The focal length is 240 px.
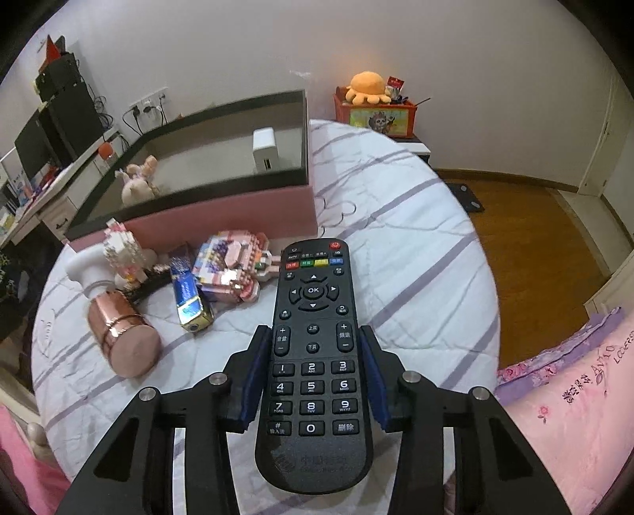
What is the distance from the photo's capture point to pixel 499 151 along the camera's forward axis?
1.124 metres

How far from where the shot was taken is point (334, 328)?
4.42 inches

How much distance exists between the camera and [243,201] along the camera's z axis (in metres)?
0.160

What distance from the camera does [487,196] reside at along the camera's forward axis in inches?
48.71

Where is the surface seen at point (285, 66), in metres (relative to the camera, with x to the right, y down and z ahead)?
(-0.119, -0.893, 0.778)

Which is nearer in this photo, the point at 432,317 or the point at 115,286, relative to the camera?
the point at 432,317

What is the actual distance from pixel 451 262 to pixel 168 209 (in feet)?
0.706

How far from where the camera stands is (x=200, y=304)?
14.9 cm

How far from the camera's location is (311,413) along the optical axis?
83 mm

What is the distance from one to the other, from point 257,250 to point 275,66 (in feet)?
3.534

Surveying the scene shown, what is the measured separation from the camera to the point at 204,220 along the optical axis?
0.172m

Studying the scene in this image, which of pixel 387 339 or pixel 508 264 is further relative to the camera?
pixel 508 264

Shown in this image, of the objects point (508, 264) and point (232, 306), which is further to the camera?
point (508, 264)

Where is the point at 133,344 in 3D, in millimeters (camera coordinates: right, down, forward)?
(-115, 46, 121)

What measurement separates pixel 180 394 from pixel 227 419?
0.067 ft

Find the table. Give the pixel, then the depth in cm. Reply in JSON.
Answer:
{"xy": [416, 246], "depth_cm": 17.1}

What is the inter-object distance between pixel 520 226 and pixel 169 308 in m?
1.700

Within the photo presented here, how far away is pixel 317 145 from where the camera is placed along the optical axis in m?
0.272
